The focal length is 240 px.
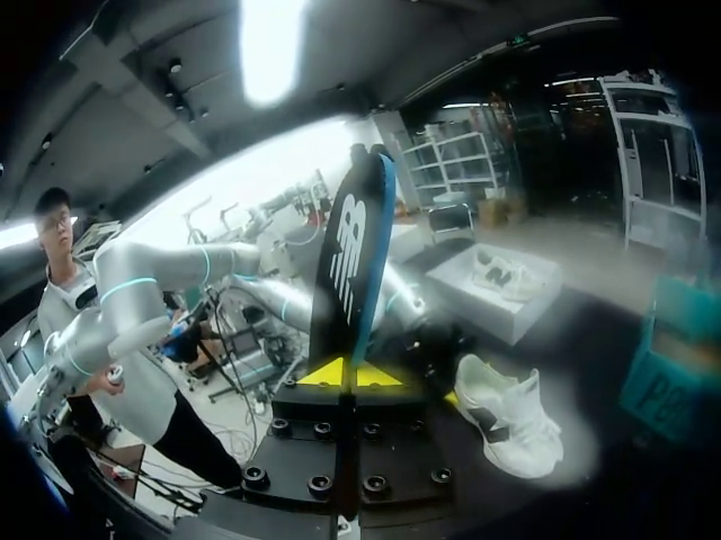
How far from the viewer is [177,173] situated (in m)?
3.588

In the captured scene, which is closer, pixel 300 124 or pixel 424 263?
pixel 424 263

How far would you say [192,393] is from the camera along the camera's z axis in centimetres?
196.5

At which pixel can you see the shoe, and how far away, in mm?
[513,411], 268 mm

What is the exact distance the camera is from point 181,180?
3653 millimetres

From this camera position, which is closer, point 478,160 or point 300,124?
point 478,160

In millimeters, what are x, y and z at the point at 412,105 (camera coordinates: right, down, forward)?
(1371, -3844, 4341)

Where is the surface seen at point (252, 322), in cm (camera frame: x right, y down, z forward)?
(-103.7, 51.4, 228.2)

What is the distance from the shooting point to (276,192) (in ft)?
4.813

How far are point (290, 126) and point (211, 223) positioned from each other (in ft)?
8.161

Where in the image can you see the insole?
(349, 270)

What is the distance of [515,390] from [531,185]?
4327mm

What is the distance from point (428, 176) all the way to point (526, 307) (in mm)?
4973

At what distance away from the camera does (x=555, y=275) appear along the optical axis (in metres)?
0.483

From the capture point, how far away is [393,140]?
4648 millimetres

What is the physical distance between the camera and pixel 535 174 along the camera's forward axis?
2.968 meters

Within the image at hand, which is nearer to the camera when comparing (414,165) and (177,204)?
(177,204)

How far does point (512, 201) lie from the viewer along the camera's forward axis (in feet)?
9.002

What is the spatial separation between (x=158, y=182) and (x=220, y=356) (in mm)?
4187
